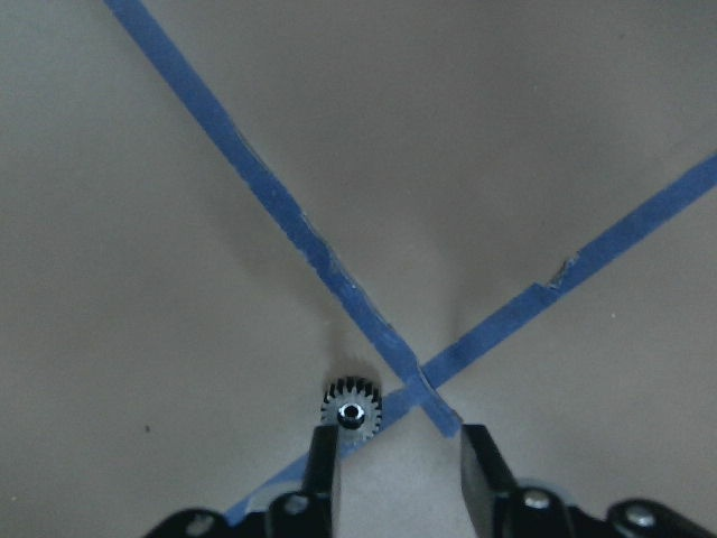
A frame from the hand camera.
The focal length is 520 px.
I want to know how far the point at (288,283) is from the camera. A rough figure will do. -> The depth is 0.19 m.
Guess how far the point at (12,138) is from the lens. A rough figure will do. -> It's about 0.18 m away.
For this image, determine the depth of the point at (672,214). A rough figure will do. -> I'd say 0.18 m.
